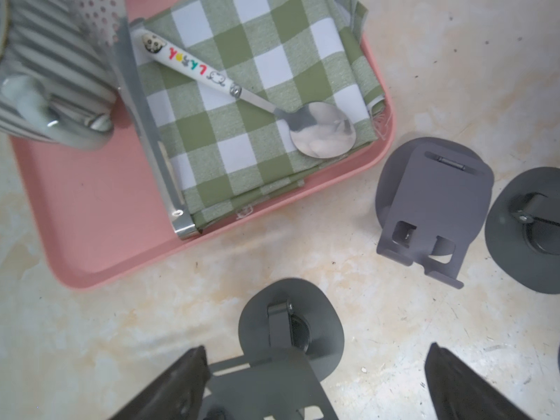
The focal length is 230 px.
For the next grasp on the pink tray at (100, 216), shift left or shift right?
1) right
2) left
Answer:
2) left
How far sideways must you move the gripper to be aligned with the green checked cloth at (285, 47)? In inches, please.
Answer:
left 0.7 inches
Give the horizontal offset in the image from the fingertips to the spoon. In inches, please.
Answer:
right 0.3 inches
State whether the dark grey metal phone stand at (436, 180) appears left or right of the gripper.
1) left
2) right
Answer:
2) right
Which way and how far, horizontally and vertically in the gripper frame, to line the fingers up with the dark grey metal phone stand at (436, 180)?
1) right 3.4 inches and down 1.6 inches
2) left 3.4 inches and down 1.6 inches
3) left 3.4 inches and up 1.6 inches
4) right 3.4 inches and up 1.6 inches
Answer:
4) right 3.4 inches and up 1.6 inches
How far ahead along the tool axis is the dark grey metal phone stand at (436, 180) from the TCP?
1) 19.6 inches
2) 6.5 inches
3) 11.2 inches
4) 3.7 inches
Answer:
4) 3.7 inches
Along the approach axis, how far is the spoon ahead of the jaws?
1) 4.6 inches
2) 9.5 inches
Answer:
1) 4.6 inches
